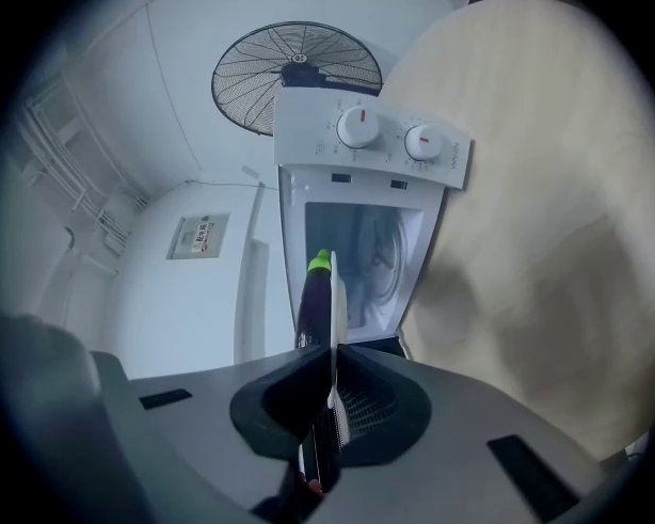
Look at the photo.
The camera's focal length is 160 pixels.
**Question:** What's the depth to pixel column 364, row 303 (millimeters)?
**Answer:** 440 millimeters

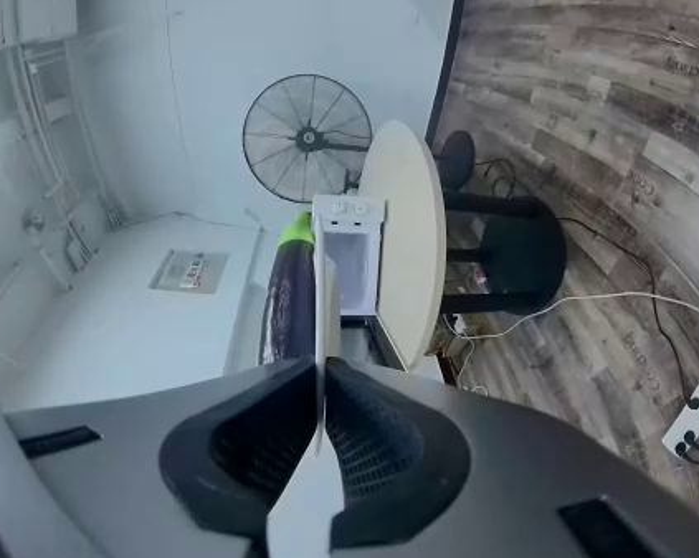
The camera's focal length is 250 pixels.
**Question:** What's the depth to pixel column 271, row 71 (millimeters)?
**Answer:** 1332 millimeters

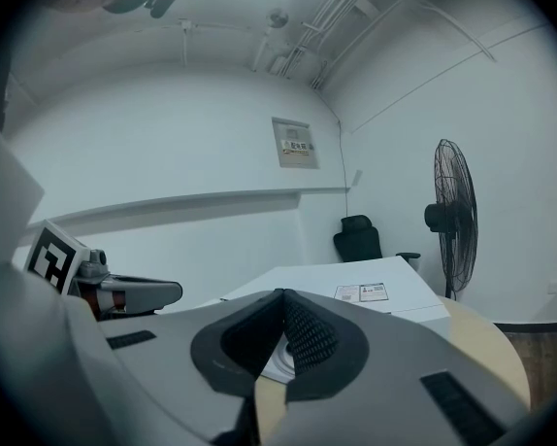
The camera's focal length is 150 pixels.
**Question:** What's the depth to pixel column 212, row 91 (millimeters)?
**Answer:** 1012 millimeters

